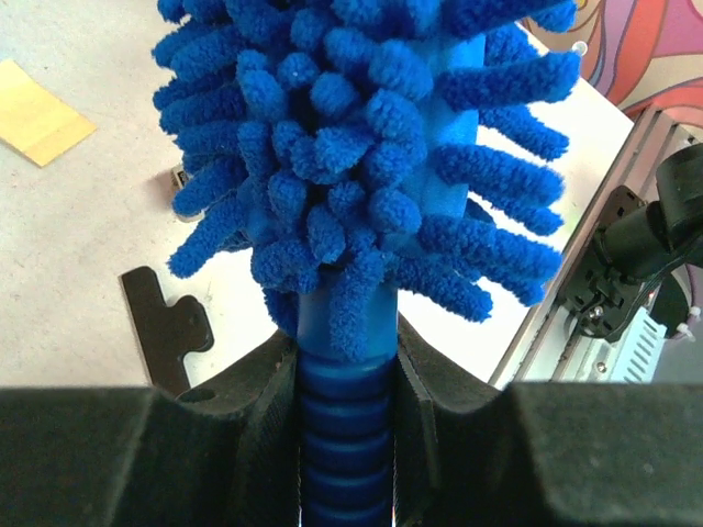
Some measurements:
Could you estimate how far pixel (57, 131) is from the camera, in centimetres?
31.5
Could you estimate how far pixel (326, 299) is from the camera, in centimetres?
9.3
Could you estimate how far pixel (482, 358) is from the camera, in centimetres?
35.6
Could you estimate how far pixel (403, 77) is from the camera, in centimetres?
7.4
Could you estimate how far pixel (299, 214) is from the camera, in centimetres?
8.5
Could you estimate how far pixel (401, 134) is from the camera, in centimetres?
7.7
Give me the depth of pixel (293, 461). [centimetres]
9.6
